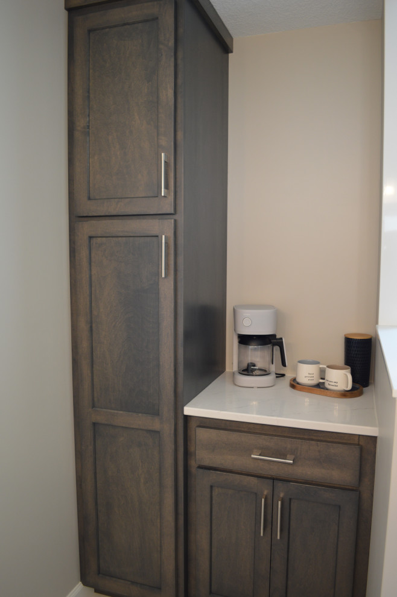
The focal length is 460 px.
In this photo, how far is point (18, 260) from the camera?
58.3 inches

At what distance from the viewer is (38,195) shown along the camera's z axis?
1.58 meters

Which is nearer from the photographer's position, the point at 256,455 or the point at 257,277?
the point at 256,455

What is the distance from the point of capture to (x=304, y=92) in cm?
201

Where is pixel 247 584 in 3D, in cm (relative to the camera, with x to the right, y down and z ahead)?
(17, 103, 164)

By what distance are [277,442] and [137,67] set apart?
140cm

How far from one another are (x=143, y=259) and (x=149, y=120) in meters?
0.49

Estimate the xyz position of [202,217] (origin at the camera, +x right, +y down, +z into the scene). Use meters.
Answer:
(0.02, -0.32, 1.82)

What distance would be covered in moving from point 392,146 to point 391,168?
8 cm

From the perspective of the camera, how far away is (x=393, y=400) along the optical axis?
104 centimetres

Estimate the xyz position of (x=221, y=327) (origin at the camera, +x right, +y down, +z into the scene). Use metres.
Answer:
(0.11, 0.14, 2.12)

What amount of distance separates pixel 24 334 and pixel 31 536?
27.5 inches

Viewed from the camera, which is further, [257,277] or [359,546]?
[257,277]

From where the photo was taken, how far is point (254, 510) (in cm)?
161

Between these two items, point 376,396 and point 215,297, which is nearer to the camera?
point 376,396

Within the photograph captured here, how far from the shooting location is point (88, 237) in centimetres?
172

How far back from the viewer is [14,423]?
1479mm

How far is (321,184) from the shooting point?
2.02 meters

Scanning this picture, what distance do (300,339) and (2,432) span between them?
130cm

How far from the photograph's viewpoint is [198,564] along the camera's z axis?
1700mm

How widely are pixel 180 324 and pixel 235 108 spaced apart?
43.9 inches
